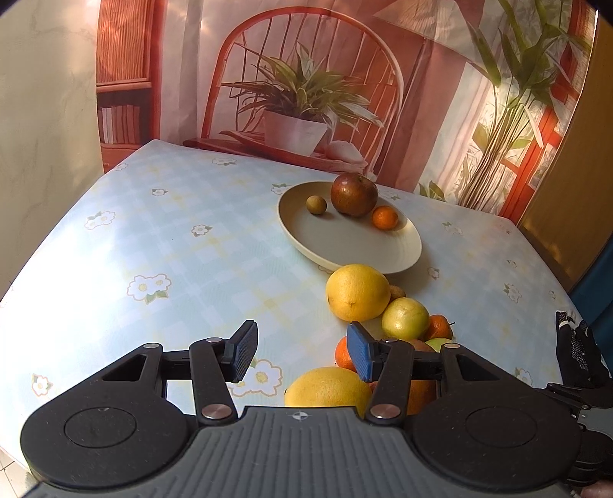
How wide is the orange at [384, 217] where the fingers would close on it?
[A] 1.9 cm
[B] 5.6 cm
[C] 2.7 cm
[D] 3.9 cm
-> D
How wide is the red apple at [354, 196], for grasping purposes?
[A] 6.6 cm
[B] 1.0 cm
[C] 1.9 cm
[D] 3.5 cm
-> A
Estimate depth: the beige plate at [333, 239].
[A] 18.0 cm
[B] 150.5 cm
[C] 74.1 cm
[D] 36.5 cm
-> D
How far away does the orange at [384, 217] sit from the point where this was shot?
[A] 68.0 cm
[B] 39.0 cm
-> B
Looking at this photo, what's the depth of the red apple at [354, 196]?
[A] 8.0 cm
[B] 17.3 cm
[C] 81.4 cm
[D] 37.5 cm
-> D
